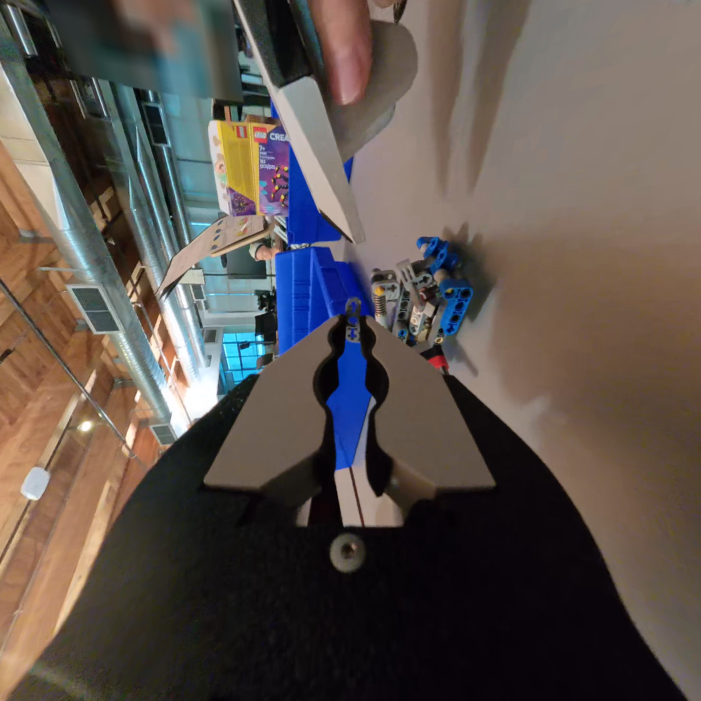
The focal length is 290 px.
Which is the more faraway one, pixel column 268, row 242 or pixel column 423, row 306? Pixel column 268, row 242, it's more distant.
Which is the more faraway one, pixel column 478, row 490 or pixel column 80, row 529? Pixel column 80, row 529, it's more distant.
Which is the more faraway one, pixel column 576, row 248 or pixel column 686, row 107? Pixel column 576, row 248, it's more distant.
